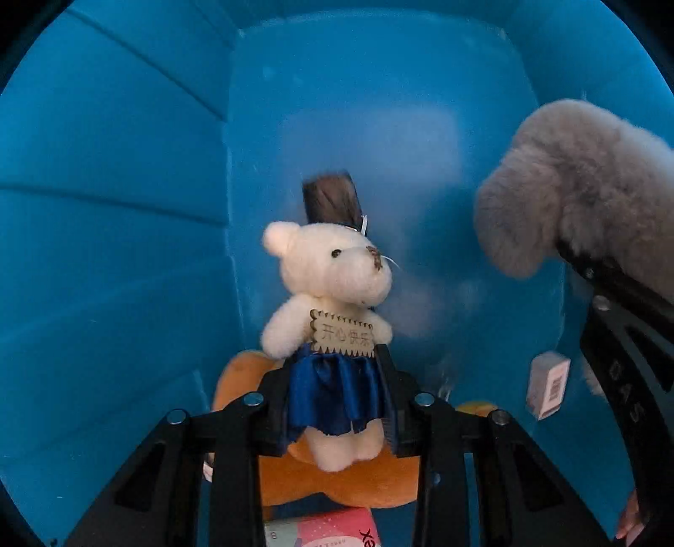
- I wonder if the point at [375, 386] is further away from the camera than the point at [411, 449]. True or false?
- True.
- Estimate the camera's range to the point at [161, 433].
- 5.3cm.
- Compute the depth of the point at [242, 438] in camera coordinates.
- 5.6cm.
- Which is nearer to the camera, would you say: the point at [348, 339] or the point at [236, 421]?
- The point at [236, 421].
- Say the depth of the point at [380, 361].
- 9.6cm.
